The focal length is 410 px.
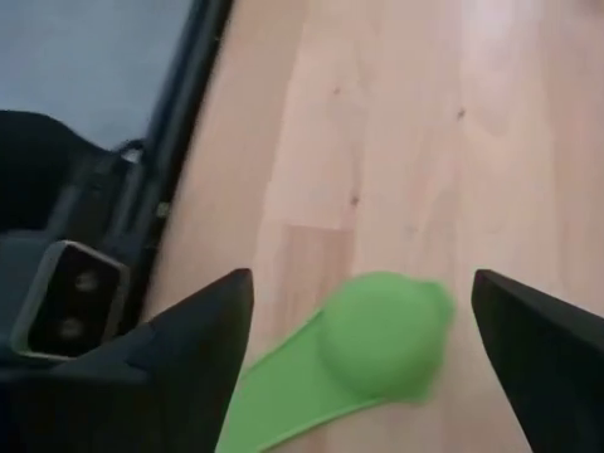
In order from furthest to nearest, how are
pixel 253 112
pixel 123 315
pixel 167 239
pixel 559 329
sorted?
1. pixel 253 112
2. pixel 167 239
3. pixel 123 315
4. pixel 559 329

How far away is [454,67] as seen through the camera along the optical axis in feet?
0.732

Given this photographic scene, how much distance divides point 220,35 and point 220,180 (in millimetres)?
104

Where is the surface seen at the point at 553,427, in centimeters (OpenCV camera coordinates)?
(4.8, 3.9, 7.5)

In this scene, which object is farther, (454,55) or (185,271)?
(454,55)

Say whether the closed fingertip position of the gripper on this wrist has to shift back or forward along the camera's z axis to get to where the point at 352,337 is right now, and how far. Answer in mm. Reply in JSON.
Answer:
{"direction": "forward", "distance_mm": 53}

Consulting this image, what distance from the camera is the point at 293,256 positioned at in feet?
0.651

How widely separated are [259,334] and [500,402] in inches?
4.14

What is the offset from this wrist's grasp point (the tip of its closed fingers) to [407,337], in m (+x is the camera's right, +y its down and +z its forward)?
(0.024, 0.026, 0.051)

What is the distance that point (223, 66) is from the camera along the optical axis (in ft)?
0.824

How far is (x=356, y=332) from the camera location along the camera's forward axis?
0.161 m

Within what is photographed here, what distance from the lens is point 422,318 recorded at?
6.44 inches

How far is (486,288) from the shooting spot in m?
0.101

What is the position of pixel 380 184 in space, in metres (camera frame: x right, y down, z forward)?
(0.040, -0.021, 0.205)

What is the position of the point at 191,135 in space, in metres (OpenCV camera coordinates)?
(-0.062, -0.052, 0.236)

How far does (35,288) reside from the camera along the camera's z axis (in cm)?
15.3

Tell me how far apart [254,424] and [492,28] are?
0.243 m

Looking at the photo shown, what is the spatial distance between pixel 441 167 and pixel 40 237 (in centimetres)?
17.8

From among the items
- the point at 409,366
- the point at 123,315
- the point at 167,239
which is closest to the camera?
the point at 409,366

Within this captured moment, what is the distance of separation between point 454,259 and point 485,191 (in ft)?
0.126

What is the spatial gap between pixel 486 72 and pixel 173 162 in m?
0.179

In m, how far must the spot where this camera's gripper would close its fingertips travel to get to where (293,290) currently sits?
0.087

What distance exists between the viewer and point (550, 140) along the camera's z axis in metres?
0.198

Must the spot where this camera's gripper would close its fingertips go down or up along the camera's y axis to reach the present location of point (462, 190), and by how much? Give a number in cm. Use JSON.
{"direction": "up", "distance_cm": 3.6}

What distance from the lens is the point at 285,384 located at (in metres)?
0.168

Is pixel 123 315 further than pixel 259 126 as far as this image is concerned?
No
